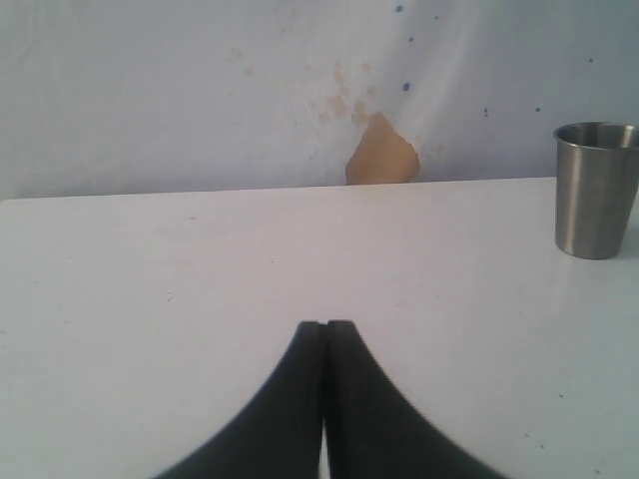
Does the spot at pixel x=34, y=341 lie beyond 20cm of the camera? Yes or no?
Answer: yes
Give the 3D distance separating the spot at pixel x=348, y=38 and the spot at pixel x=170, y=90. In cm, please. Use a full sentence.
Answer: The spot at pixel x=348, y=38 and the spot at pixel x=170, y=90 are 26.9cm apart.
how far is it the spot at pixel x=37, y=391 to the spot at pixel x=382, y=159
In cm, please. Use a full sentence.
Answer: The real-world distance between the spot at pixel x=37, y=391 and the spot at pixel x=382, y=159 is approximately 53.5cm.
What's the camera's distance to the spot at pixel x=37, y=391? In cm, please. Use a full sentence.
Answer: The camera depth at the spot at pixel x=37, y=391 is 37.9cm.
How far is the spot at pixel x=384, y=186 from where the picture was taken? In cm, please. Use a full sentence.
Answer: The z-distance from the camera to the spot at pixel x=384, y=186 is 71.7cm.
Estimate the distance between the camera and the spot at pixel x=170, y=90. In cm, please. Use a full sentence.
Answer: From where the picture was taken, the spot at pixel x=170, y=90 is about 72.3cm away.
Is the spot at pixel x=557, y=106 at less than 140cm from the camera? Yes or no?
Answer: yes
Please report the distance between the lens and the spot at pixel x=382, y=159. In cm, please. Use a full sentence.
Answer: As far as I can tell, the spot at pixel x=382, y=159 is 75.2cm from the camera.
